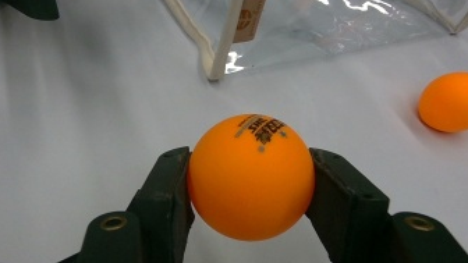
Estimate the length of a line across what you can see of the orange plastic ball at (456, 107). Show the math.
Actual span ≈ 3.8 cm
Edge pixels: (456, 73), (456, 131)
Span in the image = 131 − 73 = 58 px
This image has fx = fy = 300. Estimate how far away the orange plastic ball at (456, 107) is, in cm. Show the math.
Depth = focal length × actual span / span in the image = 300 × 3.8 / 58 = 19.7 cm
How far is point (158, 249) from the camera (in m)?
0.067
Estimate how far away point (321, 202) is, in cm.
8.1
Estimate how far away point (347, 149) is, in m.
0.195
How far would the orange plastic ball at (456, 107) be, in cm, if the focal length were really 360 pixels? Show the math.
Depth = focal length × actual span / span in the image = 360 × 3.8 / 58 = 23.6 cm
